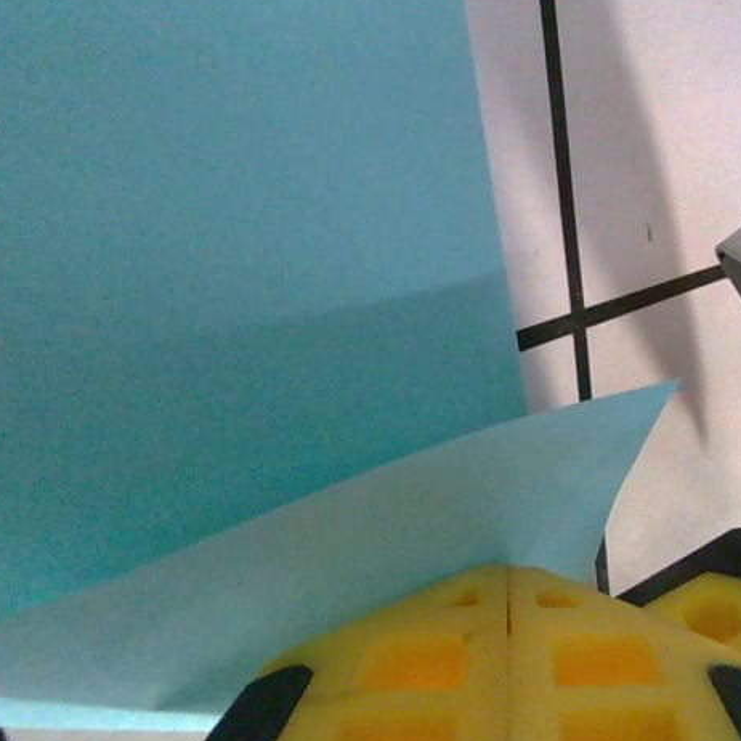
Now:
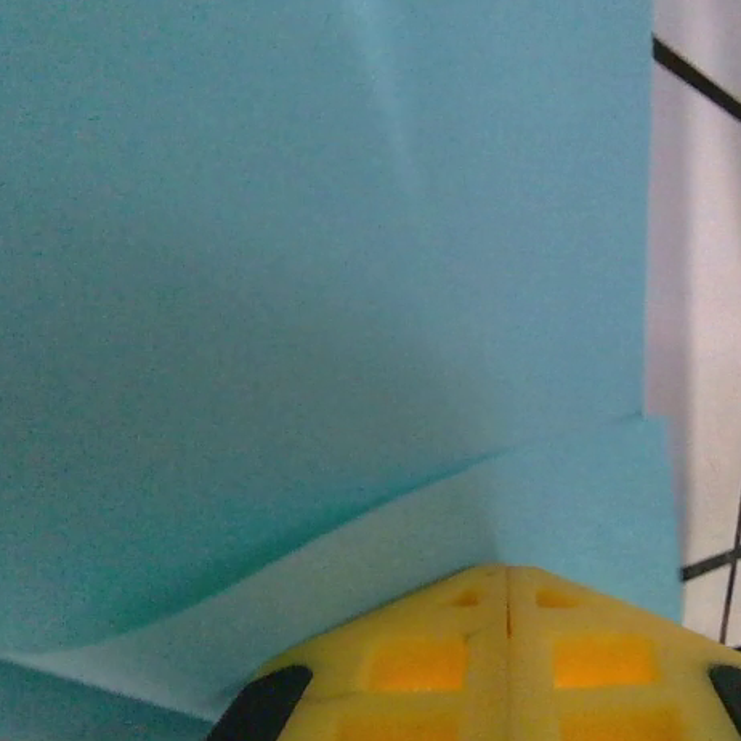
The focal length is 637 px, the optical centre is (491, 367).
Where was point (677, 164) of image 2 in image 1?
out of view
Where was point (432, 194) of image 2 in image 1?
out of view
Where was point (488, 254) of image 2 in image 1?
out of view
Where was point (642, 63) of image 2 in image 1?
out of view
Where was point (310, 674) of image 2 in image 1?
on the gripper
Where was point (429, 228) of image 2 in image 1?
out of view
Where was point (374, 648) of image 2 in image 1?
on the gripper
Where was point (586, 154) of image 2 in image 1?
out of view
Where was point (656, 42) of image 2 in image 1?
out of view
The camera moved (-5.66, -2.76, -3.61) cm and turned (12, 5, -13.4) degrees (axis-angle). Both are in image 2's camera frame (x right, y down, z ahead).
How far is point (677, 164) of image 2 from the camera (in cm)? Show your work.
Same point in image 1: out of view, so can't triangulate
Estimated depth ≈ 11.7 cm
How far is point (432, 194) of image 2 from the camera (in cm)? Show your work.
Same point in image 1: out of view, so can't triangulate
Estimated depth ≈ 7.9 cm
